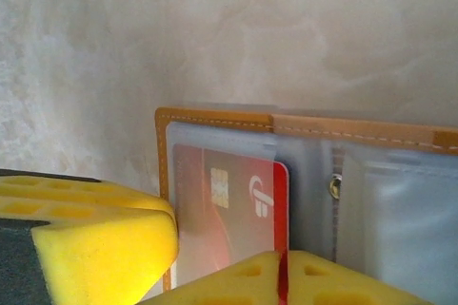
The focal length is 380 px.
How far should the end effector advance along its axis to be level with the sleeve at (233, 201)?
About 2.3 cm, forward only.
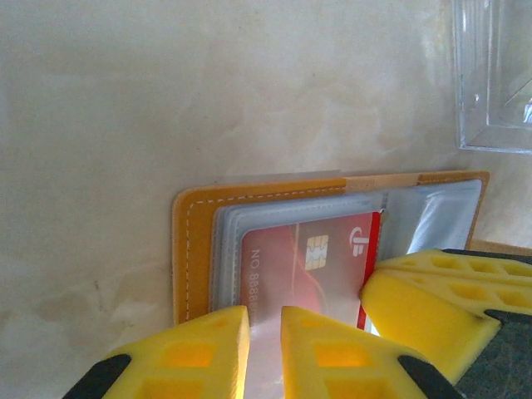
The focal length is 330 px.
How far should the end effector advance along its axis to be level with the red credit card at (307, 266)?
About 1.5 cm, forward only.
